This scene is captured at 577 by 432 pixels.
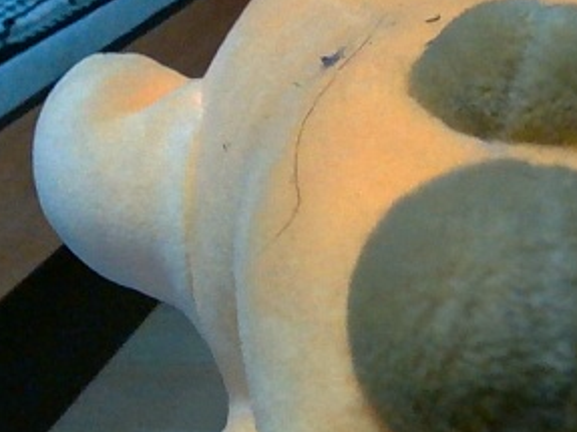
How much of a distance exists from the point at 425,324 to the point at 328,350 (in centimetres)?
1.1

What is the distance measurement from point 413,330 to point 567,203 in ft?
0.05

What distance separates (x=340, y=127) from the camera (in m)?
0.07

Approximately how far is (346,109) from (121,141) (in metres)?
0.08

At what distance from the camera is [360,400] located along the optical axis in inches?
2.44

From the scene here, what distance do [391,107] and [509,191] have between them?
0.057ft

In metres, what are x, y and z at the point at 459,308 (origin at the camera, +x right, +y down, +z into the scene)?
(0.012, 0.006, 0.055)

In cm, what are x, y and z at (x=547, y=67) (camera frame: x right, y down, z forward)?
(2.1, -1.2, 6.3)

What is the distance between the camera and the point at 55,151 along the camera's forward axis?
6.01 inches

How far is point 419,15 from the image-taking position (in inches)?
3.41

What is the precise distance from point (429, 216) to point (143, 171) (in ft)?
0.28

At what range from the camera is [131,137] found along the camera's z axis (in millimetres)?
144

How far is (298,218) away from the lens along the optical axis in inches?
2.80

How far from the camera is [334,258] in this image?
0.07 meters

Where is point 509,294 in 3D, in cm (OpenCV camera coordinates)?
(1.5, 0.5, 5.4)

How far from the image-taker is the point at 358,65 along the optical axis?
0.08m

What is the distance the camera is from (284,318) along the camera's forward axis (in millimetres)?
68

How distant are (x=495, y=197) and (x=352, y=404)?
0.064 ft
